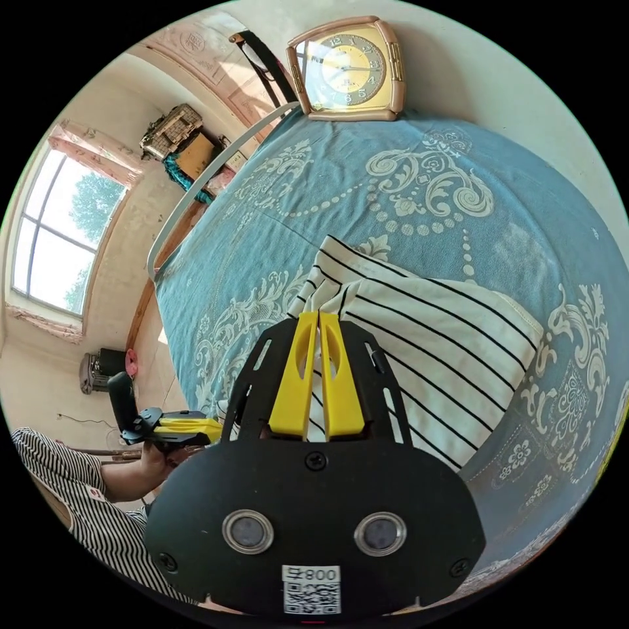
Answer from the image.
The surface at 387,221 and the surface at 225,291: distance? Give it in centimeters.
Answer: 43.9
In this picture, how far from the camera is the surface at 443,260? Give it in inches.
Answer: 10.2
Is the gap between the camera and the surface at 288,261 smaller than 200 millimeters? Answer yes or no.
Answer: no
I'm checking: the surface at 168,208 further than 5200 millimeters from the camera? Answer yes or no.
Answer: no
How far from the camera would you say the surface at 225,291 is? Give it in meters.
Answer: 0.472
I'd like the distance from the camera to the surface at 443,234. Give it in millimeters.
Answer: 265
